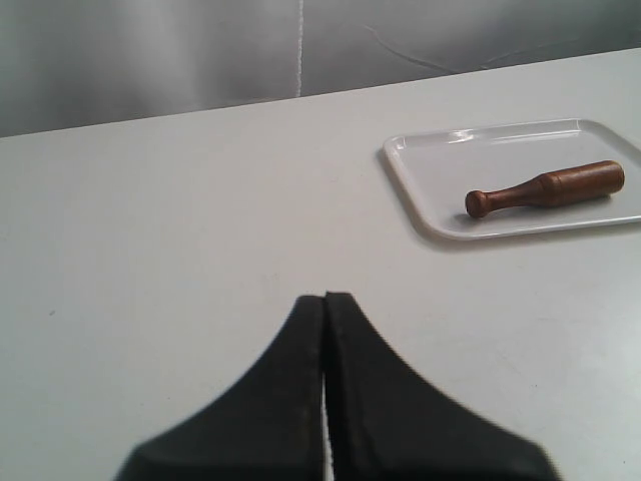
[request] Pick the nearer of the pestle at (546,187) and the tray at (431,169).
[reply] The pestle is nearer the lens.
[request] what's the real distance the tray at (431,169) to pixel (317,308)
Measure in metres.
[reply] It comes to 0.389 m.
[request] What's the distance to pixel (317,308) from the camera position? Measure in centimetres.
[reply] Its depth is about 10.7 cm.
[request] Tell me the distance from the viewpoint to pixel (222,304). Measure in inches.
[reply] 15.2 in from the camera.
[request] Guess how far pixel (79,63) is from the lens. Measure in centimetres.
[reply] I'd estimate 64.7 cm.
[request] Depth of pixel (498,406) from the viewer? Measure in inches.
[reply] 11.5 in or so.
